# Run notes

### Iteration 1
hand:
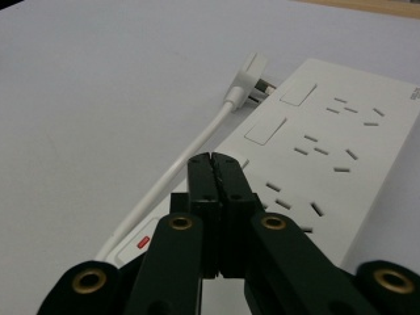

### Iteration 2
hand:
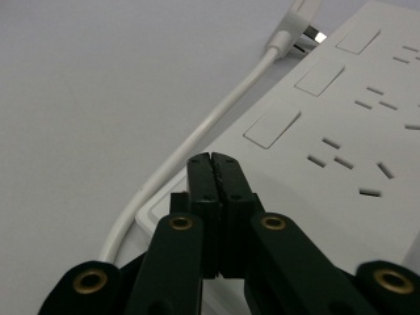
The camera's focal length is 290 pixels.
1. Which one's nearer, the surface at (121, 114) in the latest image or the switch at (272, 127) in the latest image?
switch at (272, 127) in the latest image
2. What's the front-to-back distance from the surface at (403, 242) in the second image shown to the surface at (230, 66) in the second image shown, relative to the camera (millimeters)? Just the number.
102

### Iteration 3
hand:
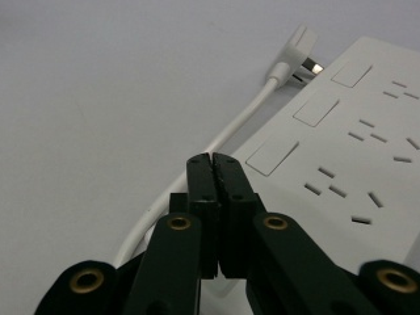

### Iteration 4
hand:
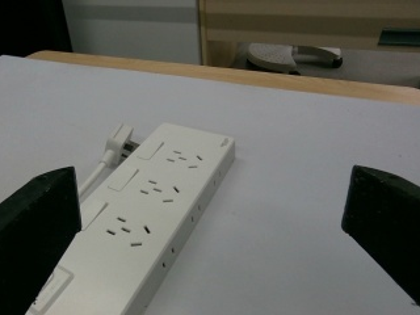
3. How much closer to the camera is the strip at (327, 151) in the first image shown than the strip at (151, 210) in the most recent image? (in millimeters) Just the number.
51
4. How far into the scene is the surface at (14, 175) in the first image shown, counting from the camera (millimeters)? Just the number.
200
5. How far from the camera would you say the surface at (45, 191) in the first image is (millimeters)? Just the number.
189
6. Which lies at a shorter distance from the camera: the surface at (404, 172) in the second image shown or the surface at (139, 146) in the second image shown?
surface at (404, 172) in the second image shown
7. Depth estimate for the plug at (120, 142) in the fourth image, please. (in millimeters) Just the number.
277
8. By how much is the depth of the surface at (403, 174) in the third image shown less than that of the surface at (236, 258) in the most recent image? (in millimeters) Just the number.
70
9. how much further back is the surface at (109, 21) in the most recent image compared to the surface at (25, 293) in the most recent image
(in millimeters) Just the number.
1406
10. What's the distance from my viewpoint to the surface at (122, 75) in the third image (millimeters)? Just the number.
241
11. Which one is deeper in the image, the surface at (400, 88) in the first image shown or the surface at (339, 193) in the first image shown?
surface at (400, 88) in the first image shown
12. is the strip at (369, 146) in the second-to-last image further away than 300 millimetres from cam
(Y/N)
N.
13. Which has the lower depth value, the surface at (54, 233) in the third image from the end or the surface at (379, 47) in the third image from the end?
surface at (54, 233) in the third image from the end
